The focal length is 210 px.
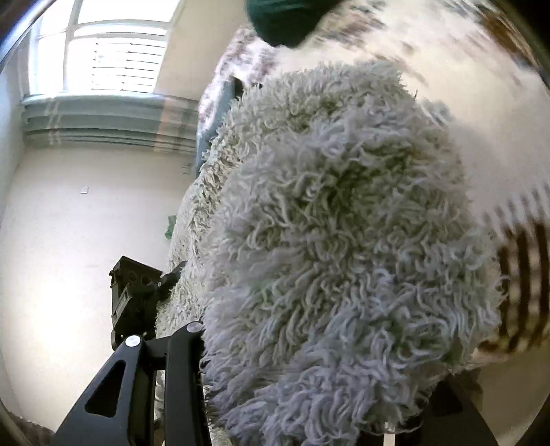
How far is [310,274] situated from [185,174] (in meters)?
2.445

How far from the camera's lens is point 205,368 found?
0.203 ft

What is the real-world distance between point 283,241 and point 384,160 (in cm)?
4.4

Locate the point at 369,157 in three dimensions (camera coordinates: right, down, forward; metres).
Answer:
(0.032, -0.025, 0.063)

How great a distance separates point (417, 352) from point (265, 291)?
51 millimetres

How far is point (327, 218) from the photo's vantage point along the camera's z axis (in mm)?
66

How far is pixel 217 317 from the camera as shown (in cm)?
7.0

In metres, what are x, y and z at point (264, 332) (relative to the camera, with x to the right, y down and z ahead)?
(-0.003, 0.031, 0.060)

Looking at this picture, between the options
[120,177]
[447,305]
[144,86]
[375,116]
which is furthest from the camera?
[120,177]

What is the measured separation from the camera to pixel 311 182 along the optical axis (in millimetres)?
69

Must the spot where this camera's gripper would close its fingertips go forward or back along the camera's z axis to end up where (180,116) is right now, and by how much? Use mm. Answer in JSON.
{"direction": "forward", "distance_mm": 1481}

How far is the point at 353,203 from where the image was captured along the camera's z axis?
2.53 inches

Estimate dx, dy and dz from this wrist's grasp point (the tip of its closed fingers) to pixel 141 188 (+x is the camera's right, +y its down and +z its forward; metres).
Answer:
(-1.363, -0.498, 1.721)

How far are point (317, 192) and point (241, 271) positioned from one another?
38 mm

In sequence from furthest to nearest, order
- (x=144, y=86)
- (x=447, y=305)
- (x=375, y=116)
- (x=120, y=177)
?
(x=120, y=177), (x=144, y=86), (x=375, y=116), (x=447, y=305)

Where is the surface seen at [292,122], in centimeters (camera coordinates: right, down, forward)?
(0.8, -4.8, 8.4)

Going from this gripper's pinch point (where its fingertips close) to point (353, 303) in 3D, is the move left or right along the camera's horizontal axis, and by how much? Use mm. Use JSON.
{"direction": "right", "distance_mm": 22}

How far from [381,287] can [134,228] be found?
83.42 inches

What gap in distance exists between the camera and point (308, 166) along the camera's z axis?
0.229 feet

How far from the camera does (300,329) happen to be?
5.9 centimetres

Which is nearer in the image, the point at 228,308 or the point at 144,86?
the point at 228,308

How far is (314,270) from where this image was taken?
0.063m

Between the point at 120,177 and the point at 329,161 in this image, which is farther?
the point at 120,177

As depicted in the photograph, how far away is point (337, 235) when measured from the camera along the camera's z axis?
0.209ft

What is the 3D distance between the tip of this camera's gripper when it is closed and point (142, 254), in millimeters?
1943

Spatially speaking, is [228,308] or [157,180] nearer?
[228,308]
